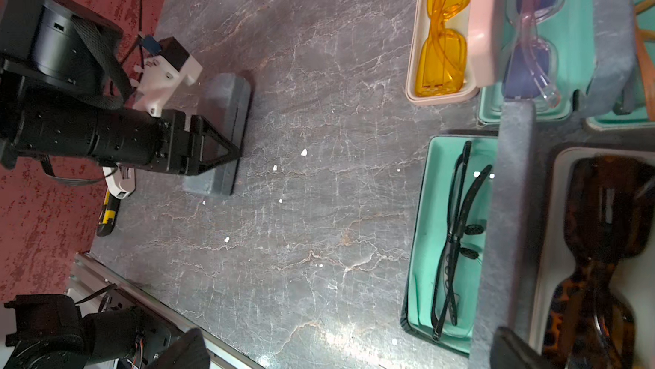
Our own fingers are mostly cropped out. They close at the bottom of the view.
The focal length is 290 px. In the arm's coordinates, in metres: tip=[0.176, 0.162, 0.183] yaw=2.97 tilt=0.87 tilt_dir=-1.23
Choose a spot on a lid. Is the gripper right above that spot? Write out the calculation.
Lid: at (478, 22)
Spot straight below the gripper: (449, 303)
Error right in the picture ≈ 0.047 m
Error up in the picture ≈ 0.170 m
Picture right, in the arm's axes = (cos(yaw), sin(yaw)) = (cos(2.97), sin(2.97)) = (-0.985, 0.171)
Picture up, in the arm's axes = (-sin(yaw), cos(yaw)) = (-0.171, -0.985)
Move = error right · picture right + error up · picture up = 0.047 · (-0.985, 0.171) + 0.170 · (-0.171, -0.985) = (-0.075, -0.159) m
Target = tip + move = (0.176, 0.162) + (-0.075, -0.159) = (0.101, 0.003) m
Distance to move = √((-0.075)² + (-0.159)²) = 0.176 m
Lined up (within 0.02 m)? 0.176 ≥ 0.02, so no
